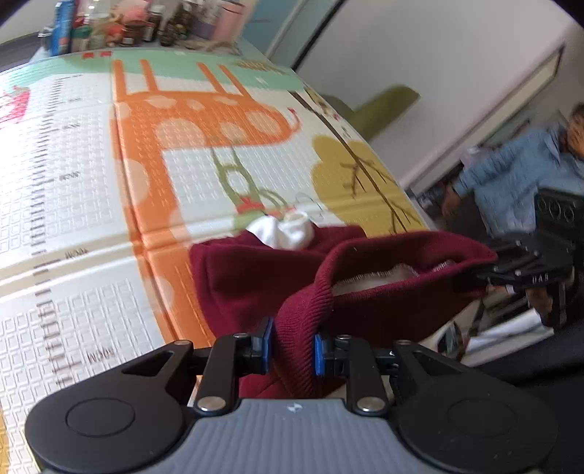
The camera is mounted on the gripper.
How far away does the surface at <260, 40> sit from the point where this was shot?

168.6 centimetres

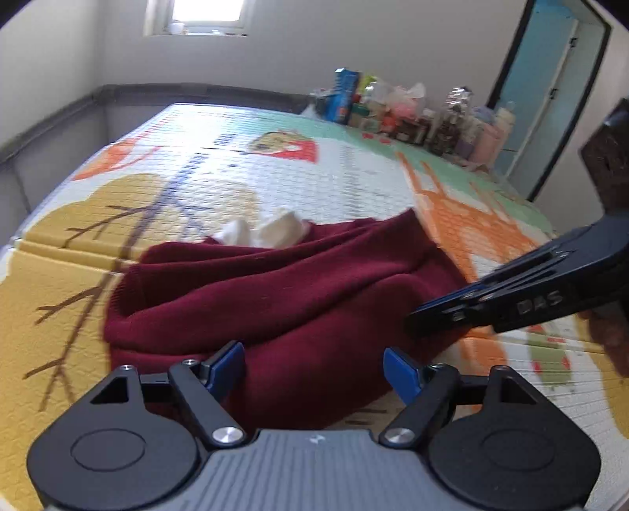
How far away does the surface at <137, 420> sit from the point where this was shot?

5.7 centimetres

